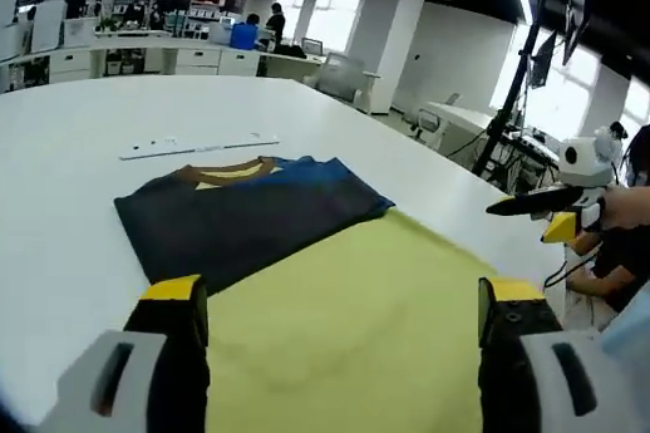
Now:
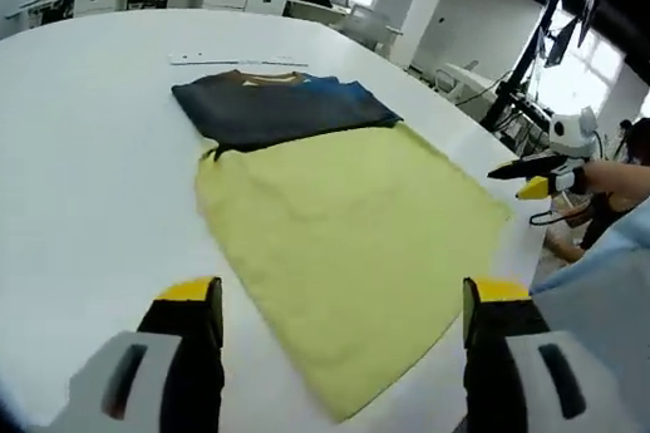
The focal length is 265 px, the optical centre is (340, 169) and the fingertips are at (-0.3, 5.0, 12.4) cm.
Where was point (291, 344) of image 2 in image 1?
out of view
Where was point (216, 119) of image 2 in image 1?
[162, 252]
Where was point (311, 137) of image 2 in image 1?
[282, 263]
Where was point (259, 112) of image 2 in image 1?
[213, 234]
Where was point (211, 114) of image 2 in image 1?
[156, 244]
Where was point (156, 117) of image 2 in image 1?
[97, 237]
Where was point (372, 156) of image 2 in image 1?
[362, 267]
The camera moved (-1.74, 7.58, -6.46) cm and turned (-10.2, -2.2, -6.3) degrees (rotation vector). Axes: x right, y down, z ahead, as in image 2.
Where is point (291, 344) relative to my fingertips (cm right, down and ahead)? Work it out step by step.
Same point in image 1: out of view, so can't triangulate
Estimated depth ≈ 13.2 cm
Right of the camera ≈ -2.9 cm
Down from the camera ≈ 10.5 cm
From the fingertips = (right, down, depth) - fingertips = (-2.9, 10.5, 13.2) - (-0.3, 5.0, 12.4) = (-2.6, 5.5, 0.8) cm
If I closed now, would that point be between the fingertips? no
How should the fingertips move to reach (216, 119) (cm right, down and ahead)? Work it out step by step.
Same point in image 1: (162, 252)
Lens distortion: too large to triangulate
Estimated depth ≈ 26.2 cm
Right of the camera ≈ -13.5 cm
Down from the camera ≈ -5.3 cm
From the fingertips = (right, down, depth) - fingertips = (-13.5, -5.3, 26.2) - (-0.3, 5.0, 12.4) = (-13.2, -10.3, 13.8) cm
If I closed now, would that point be between the fingertips? no
